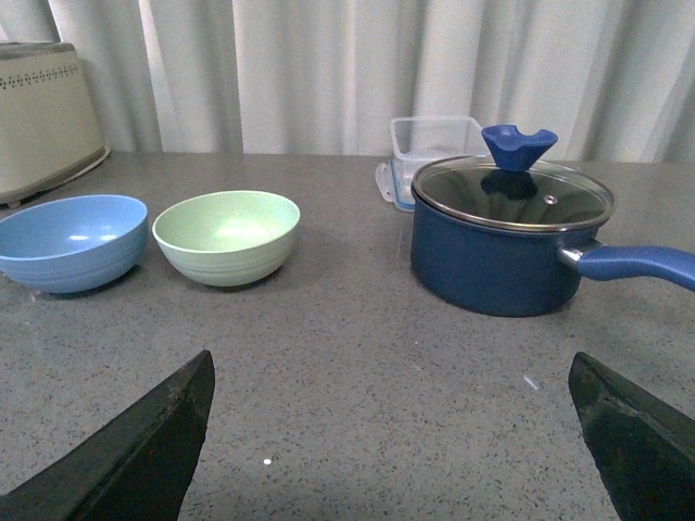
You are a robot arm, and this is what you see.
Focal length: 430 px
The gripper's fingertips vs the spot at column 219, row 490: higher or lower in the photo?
higher
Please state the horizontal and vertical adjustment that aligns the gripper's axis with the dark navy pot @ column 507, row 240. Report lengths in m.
0.111 metres to the right and 0.075 metres down
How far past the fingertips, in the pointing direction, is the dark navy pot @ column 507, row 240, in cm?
21.3 centimetres
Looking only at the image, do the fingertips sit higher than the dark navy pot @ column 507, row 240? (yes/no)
no
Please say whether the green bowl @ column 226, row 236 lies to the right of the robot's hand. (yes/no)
no
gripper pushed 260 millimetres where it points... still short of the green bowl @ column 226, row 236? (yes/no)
yes
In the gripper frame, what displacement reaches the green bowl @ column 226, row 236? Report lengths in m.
0.139 metres to the left, 0.135 metres down and 0.341 metres forward
